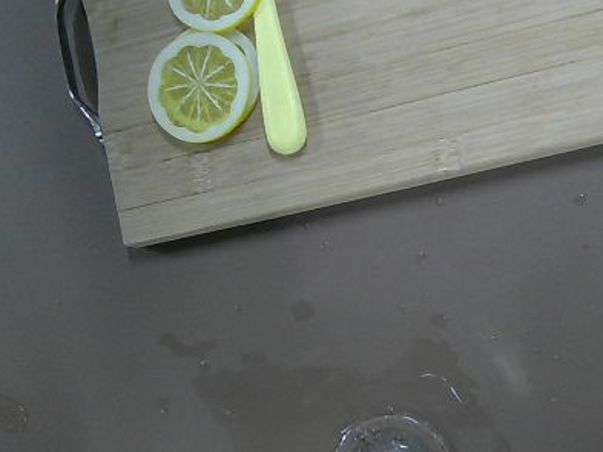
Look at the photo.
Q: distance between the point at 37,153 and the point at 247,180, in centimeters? 14.0
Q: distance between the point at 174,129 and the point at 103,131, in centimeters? 4.7
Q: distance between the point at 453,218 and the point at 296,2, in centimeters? 14.3
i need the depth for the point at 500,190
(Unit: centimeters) 37.4
